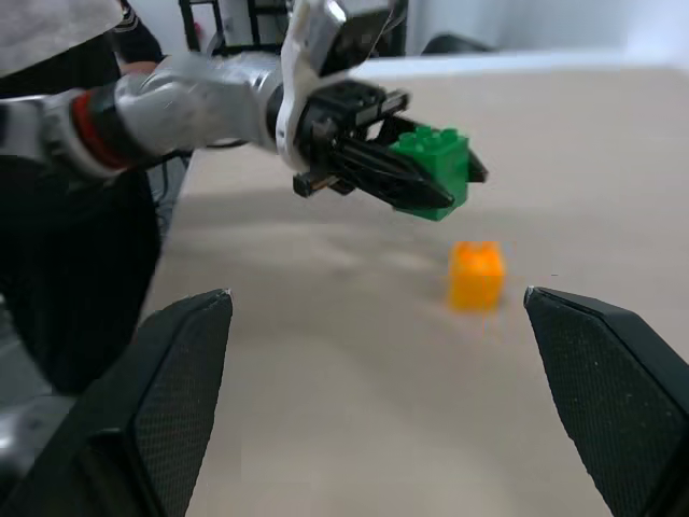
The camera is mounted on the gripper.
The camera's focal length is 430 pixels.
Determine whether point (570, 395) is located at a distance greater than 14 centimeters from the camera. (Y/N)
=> N.
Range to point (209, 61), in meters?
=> 0.307 meters.
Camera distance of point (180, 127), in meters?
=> 0.310 meters.
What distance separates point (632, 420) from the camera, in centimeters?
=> 6.7 centimeters.
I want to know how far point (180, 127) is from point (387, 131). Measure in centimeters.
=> 15.1 centimeters.
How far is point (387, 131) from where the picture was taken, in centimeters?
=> 30.6 centimeters.
